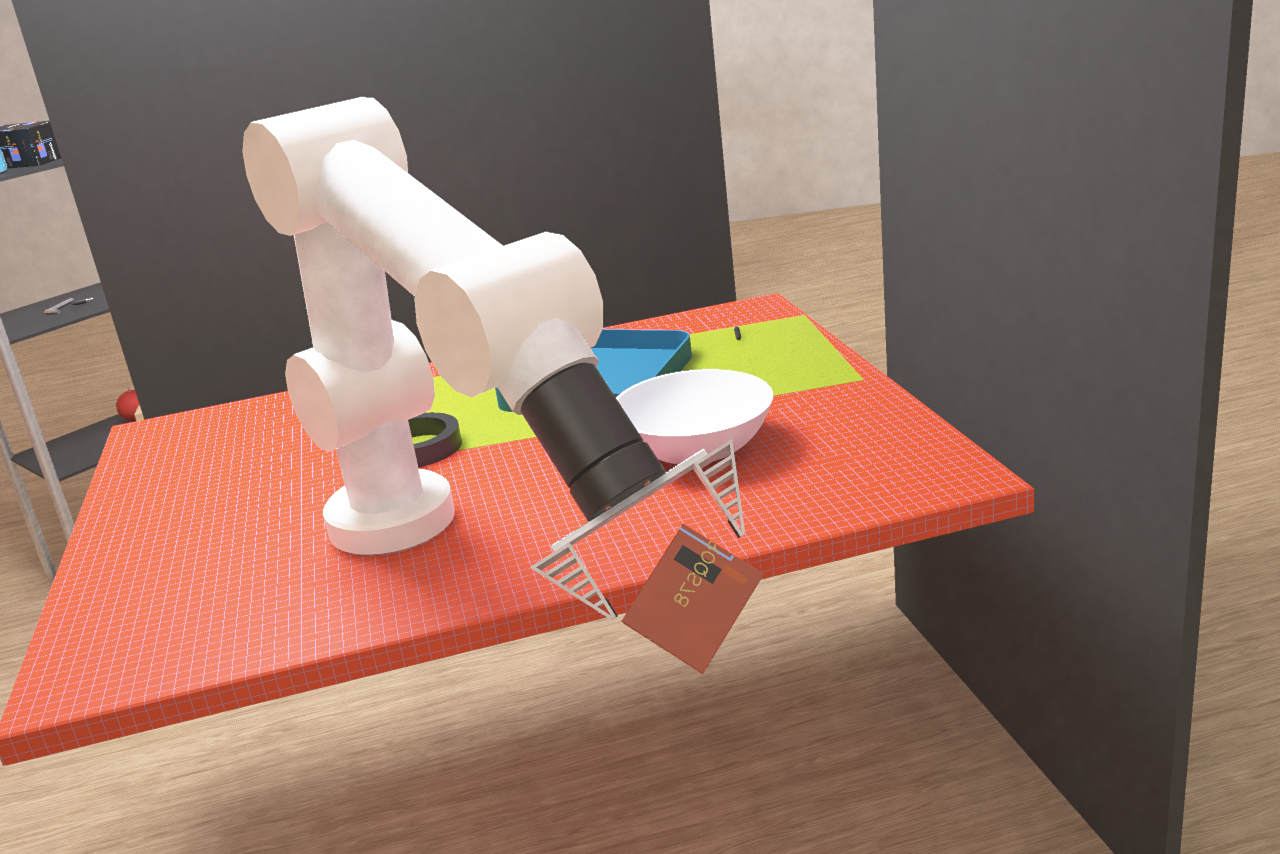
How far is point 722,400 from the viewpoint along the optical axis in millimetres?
1378

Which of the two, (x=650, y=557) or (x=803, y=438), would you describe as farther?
(x=803, y=438)

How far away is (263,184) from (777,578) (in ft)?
4.512

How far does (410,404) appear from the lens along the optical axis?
118.0cm

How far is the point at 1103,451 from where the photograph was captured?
4.435ft

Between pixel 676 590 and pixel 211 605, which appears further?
pixel 211 605

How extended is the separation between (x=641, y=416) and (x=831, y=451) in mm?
220

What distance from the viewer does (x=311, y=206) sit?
1.028 m

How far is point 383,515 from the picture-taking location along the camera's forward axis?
1.201 meters

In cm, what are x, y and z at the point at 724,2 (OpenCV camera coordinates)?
(29.3, -147.3, 417.1)

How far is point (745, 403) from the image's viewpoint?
53.43 inches

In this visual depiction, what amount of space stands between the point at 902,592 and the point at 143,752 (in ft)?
4.198

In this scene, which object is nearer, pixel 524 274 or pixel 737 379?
pixel 524 274

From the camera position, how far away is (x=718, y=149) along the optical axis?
194.4cm

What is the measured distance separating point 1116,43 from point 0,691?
6.836 ft

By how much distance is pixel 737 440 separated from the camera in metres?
1.259

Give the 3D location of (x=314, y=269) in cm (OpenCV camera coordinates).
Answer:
(-29.5, -14.3, 109.0)
